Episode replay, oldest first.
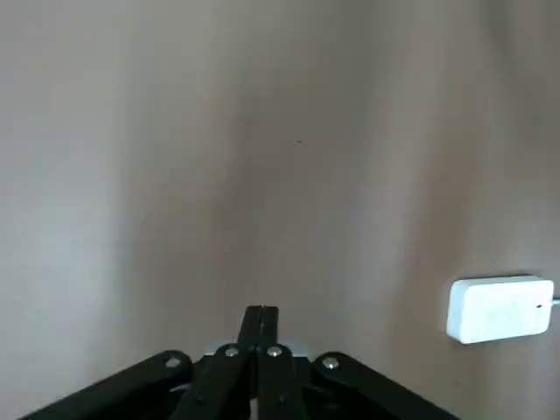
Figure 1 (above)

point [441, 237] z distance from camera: 0.484 meters
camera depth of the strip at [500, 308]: 0.499 meters
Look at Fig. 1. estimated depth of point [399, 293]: 0.469 meters
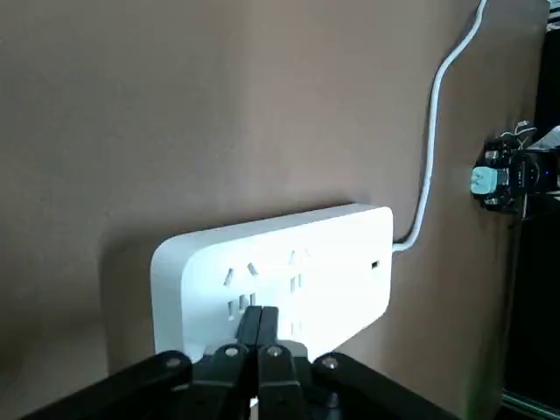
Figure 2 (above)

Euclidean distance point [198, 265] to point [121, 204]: 0.040 meters
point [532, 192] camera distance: 0.535 meters
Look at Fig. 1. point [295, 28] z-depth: 0.377 meters
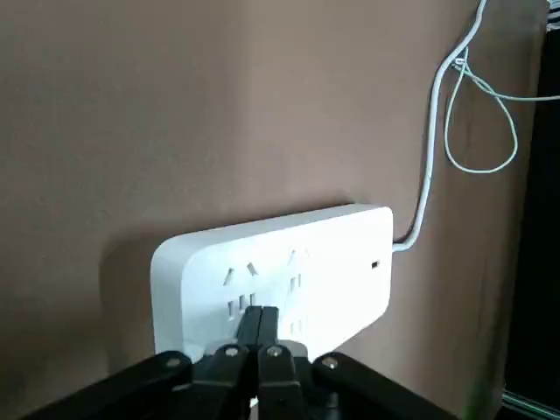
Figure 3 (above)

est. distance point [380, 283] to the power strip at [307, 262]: 0.092 meters
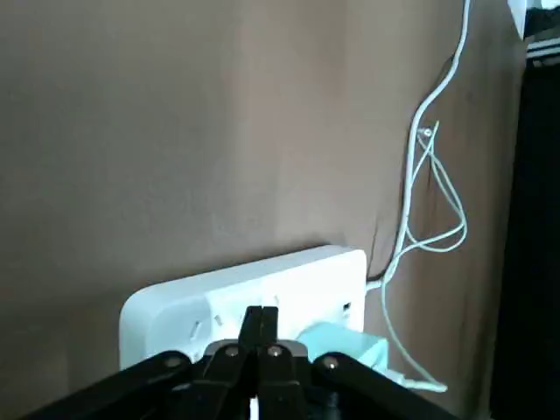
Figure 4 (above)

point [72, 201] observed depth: 0.136 meters
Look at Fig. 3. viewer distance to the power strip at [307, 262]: 0.185 meters
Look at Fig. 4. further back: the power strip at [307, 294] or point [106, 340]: the power strip at [307, 294]
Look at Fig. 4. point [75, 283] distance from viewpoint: 0.139 meters
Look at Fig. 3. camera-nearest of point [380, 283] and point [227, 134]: point [227, 134]
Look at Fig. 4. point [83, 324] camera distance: 0.143 meters
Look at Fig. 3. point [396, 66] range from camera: 0.305 meters
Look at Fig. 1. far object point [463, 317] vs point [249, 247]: point [463, 317]
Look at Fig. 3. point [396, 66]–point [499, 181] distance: 0.517 meters
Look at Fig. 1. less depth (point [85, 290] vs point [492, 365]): point [85, 290]
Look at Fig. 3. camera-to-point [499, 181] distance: 0.688 meters
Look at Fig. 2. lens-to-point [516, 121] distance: 0.770 meters
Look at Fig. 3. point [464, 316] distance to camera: 0.587 meters
